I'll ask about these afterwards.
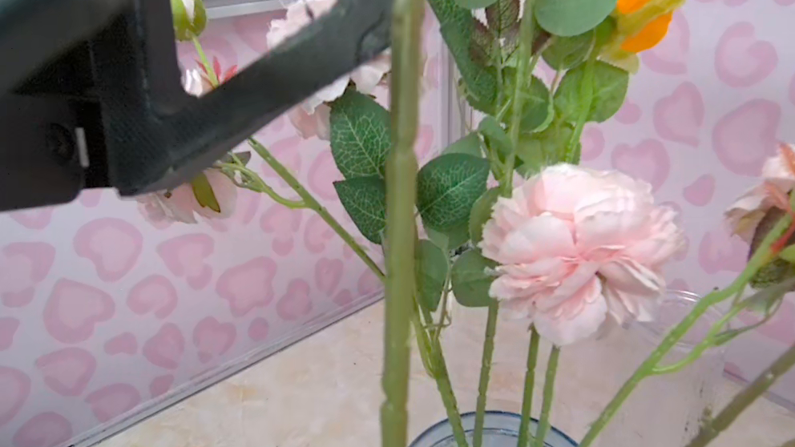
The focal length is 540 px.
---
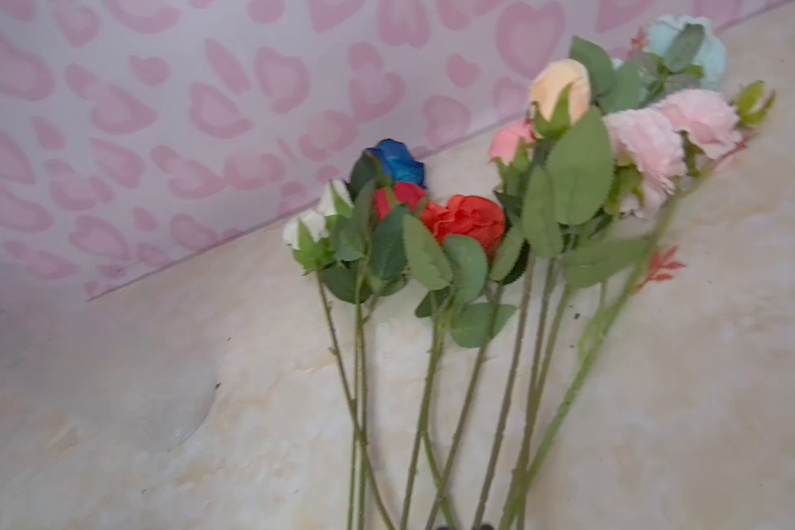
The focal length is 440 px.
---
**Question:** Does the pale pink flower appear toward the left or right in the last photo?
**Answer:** right

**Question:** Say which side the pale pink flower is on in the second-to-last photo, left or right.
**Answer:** right

